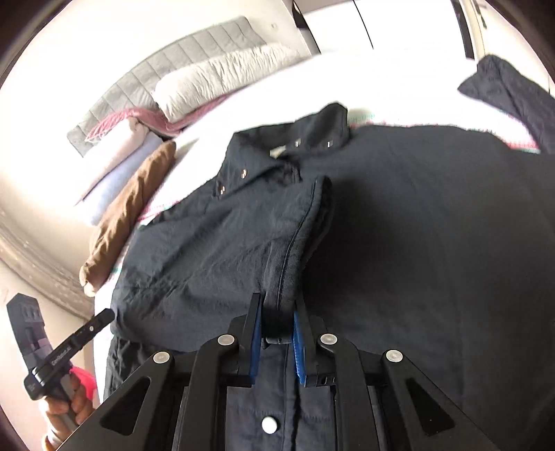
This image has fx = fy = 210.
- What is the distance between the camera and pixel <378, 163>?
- 0.210 meters
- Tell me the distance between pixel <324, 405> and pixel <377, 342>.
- 0.054 meters
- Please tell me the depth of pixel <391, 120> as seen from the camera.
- 0.275 meters
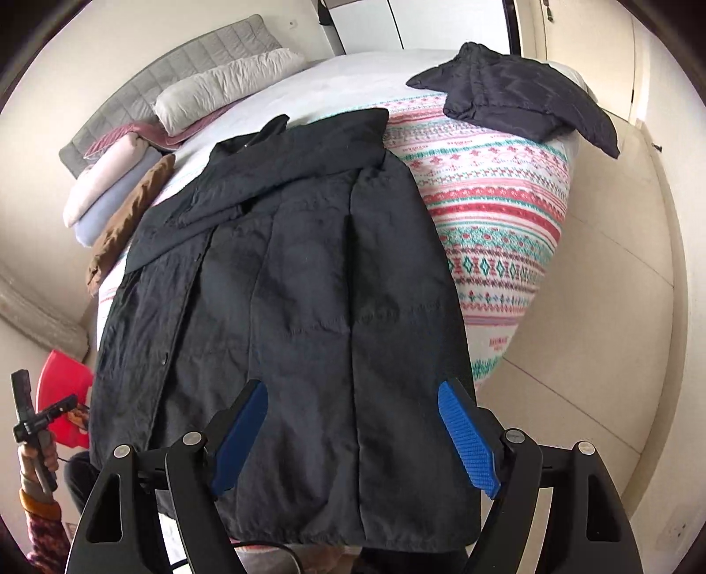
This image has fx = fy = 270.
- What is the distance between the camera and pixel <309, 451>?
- 0.171 meters
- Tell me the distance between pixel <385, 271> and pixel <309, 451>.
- 0.153 meters
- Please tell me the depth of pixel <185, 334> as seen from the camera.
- 0.284 meters
